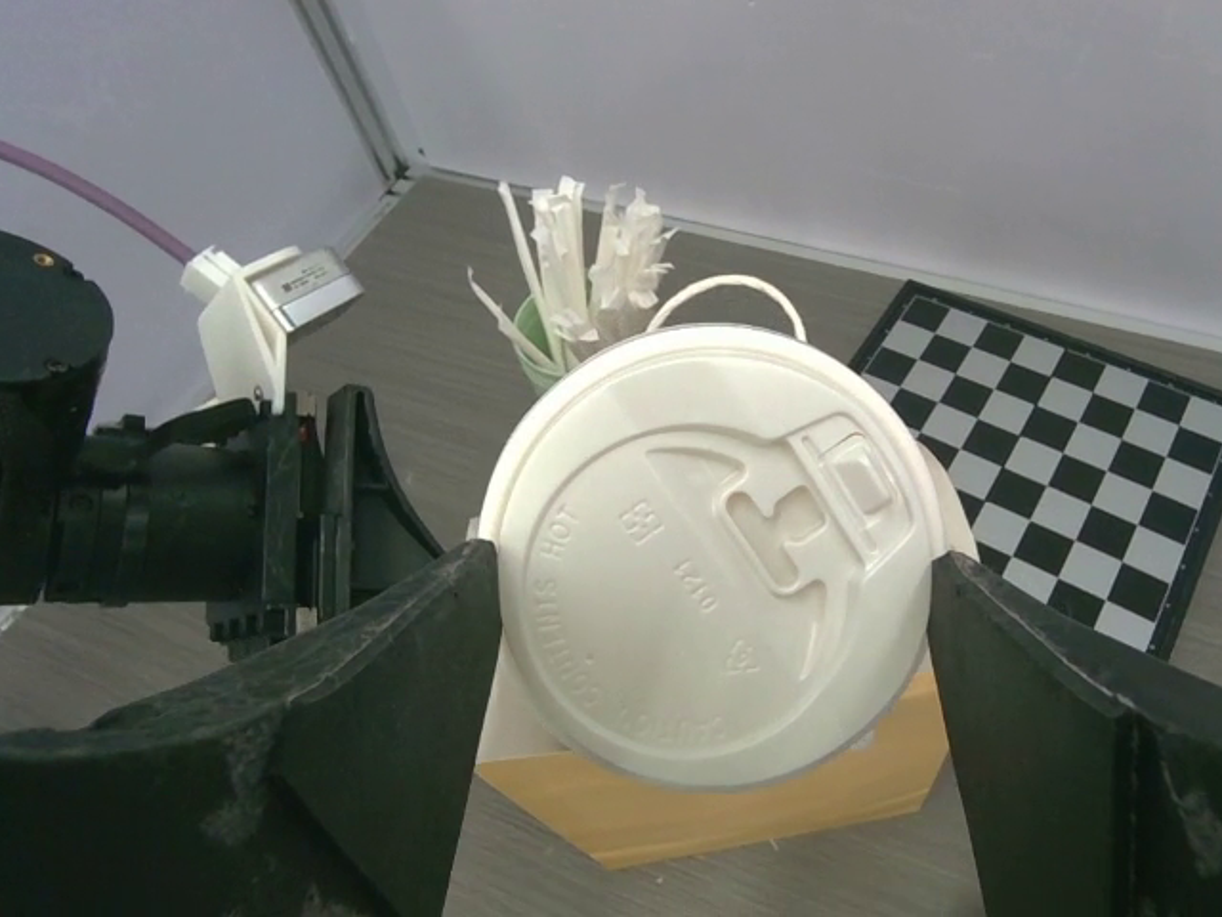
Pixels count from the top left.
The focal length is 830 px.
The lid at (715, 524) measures 7.8 centimetres across.
